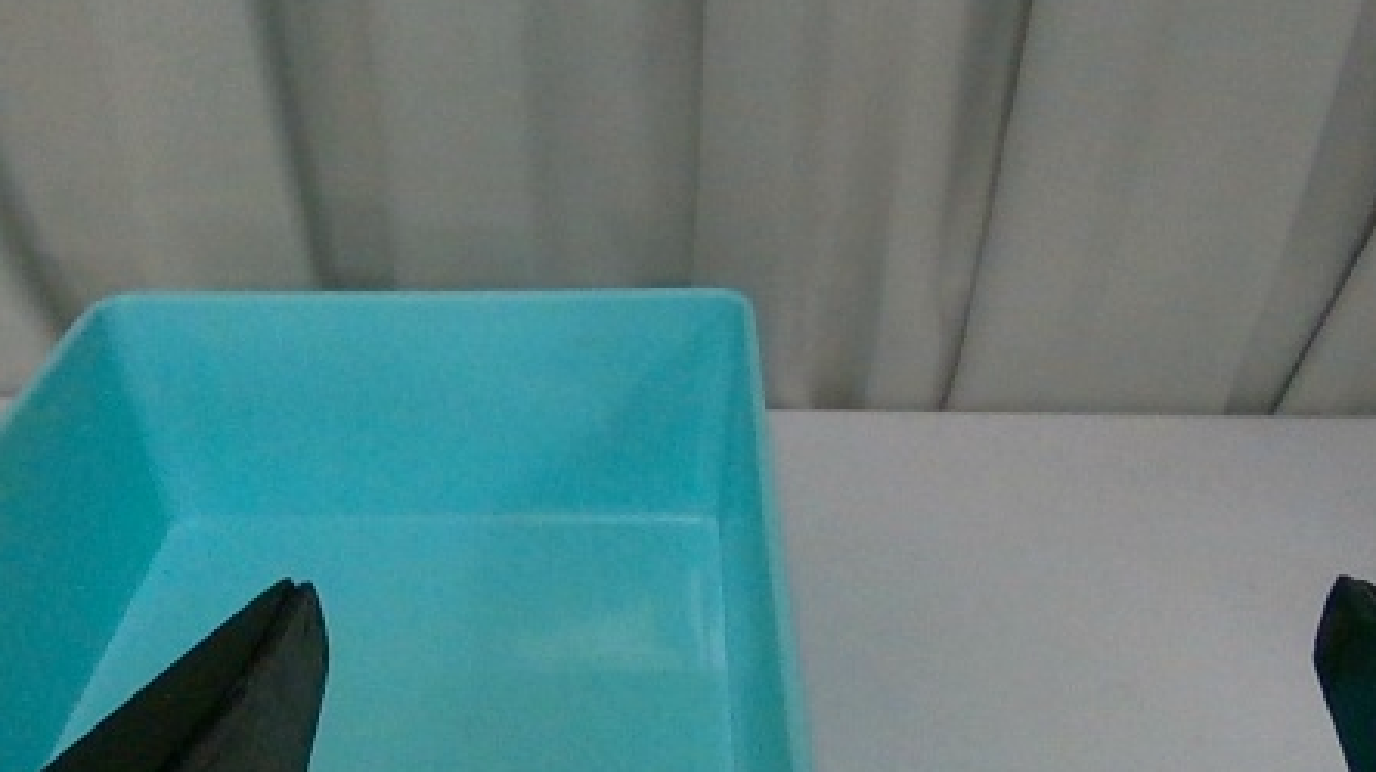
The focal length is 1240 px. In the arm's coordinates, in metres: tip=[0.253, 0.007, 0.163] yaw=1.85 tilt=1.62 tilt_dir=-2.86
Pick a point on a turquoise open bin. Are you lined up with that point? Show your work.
Turquoise open bin: at (137, 503)
Spot straight below the gripper: below the picture
Error right in the picture ~ -0.211 m
Error up in the picture ~ 0.304 m
Picture right, in the arm's axes = (cos(yaw), sin(yaw)) = (cos(1.85), sin(1.85)) = (-0.276, 0.961)
Picture up, in the arm's axes = (-sin(yaw), cos(yaw)) = (-0.961, -0.276)
Move = error right * picture right + error up * picture up = -0.211 * (-0.276, 0.961) + 0.304 * (-0.961, -0.276) = (-0.234, -0.287) m
New position = tip + move = (0.253, 0.007) + (-0.234, -0.287) = (0.019, -0.280) m
Length of the move = sqrt((-0.234)**2 + (-0.287)**2) = 0.370 m
Lined up (within 0.02 m)? 0.370 >= 0.02, so no
